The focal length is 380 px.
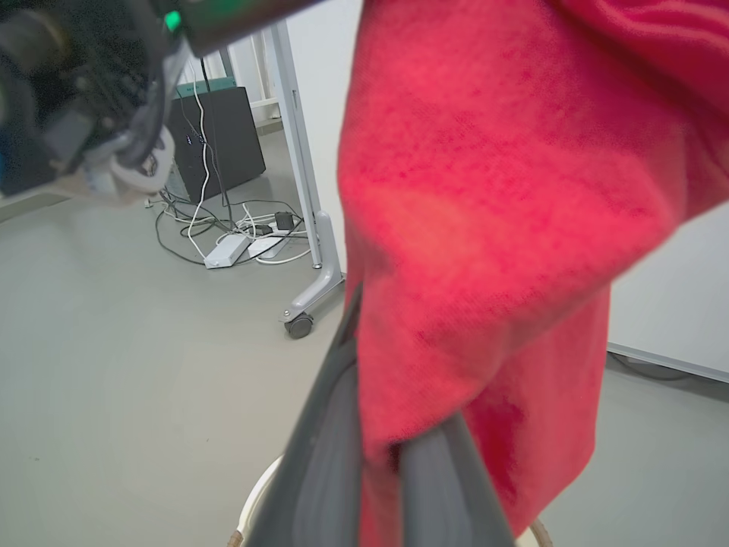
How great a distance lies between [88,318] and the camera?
109.3 cm

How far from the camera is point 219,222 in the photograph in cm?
156.8

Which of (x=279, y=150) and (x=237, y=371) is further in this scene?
(x=279, y=150)

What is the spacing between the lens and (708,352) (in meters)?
0.546

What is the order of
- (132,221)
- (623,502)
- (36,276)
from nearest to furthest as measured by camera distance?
(623,502) → (36,276) → (132,221)

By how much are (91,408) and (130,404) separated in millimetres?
90

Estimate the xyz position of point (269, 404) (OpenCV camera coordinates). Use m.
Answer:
(-0.183, 0.255, 0.732)

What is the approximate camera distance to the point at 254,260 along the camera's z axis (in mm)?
1269

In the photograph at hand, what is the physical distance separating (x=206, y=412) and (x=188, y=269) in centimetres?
66.3

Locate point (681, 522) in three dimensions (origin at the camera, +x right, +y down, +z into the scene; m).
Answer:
(0.426, 0.336, 0.455)

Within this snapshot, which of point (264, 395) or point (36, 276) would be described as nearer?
point (264, 395)

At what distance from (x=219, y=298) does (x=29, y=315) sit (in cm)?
62.3

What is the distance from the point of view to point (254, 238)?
4.487ft

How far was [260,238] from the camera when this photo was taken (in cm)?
136.5

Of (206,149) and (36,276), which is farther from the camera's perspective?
(206,149)

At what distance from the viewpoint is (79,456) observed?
0.691 meters

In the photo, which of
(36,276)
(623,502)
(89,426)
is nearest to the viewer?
(623,502)

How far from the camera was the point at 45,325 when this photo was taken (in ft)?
3.587

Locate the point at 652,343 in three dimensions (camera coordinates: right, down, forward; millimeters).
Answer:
(487, 118, 591)

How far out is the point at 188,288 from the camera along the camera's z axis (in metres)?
1.163

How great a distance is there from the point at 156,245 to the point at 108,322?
50.0 cm

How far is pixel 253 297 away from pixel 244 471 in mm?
538

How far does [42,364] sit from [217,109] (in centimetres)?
136.9
